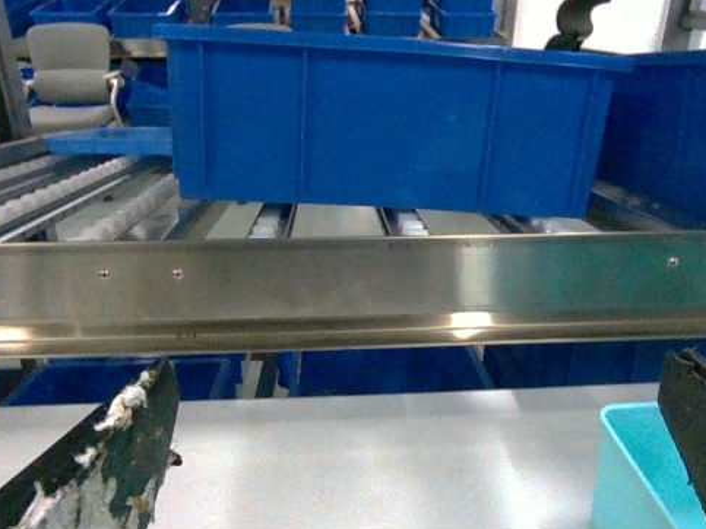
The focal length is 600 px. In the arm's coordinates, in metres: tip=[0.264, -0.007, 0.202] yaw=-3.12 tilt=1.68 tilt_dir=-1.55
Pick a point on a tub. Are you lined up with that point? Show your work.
Tub: pixel (652, 497)
Going straight down, the gripper lands: below the picture
Gap right in the picture ≈ 0.159 m
Gap up in the picture ≈ 0.165 m
Picture right, in the arm's axes = (cos(yaw), sin(yaw)) = (cos(-3.12), sin(-3.12)) = (-1.000, -0.022)
Picture up, in the arm's axes = (-sin(yaw), cos(yaw)) = (0.022, -1.000)
Move = gap right × picture right + gap up × picture up = 0.159 × (-1.000, -0.022) + 0.165 × (0.022, -1.000) = (-0.155, -0.168) m
Target = tip + move = (0.264, -0.007) + (-0.155, -0.168) = (0.109, -0.175) m
Distance to move = √((-0.155)² + (-0.168)²) = 0.229 m
Lined up (within 0.02 m)? 0.229 ≥ 0.02, so no
